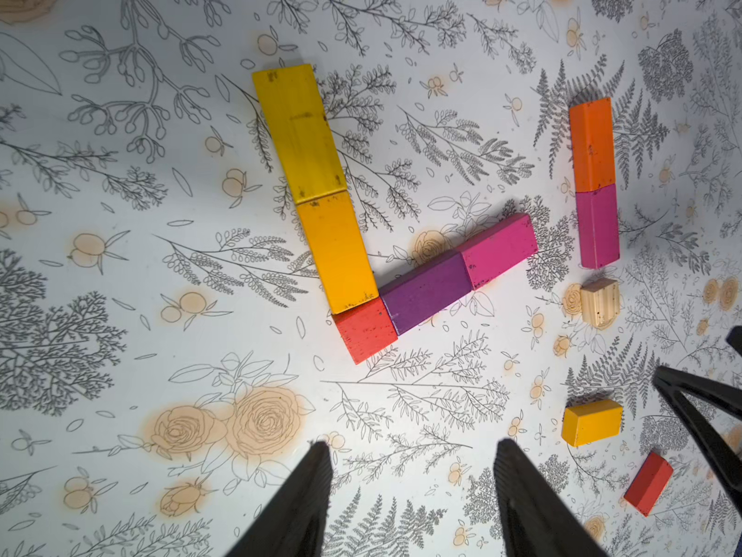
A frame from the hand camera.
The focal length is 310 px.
Which way is the magenta block near x=598, y=204, left or right of the gripper jaws?
right
hand lined up w/ the yellow block near x=289, y=95 to within 2 inches?
no
How far are the pincers' tips from the purple block near x=437, y=283? Answer in inches. Digits only.
4.7
how far is the hand from the red-orange block near x=366, y=327 at the finger tips
Answer in inches. Digits only.
3.9
How far above or below the gripper's pointing line is the magenta block near x=598, y=204 in the wrist camera image? Answer in inches. Digits only. Positive means up.
1.0
How far ahead of your fingertips is the magenta block near x=598, y=204, counting only the way the gripper faces? Answer in inches. Digits only.
7.2
